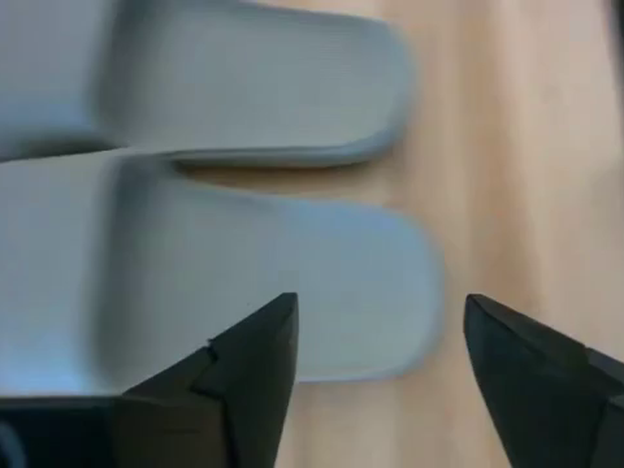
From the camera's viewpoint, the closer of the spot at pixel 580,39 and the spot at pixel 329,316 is the spot at pixel 329,316.
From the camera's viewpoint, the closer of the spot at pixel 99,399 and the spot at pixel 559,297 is the spot at pixel 99,399.
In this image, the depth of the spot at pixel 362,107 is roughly 24.0 centimeters.
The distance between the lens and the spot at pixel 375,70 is 24.6 centimeters.
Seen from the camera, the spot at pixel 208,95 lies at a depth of 24.2 centimeters.
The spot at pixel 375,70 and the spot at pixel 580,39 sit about 15.7 centimeters from each other.
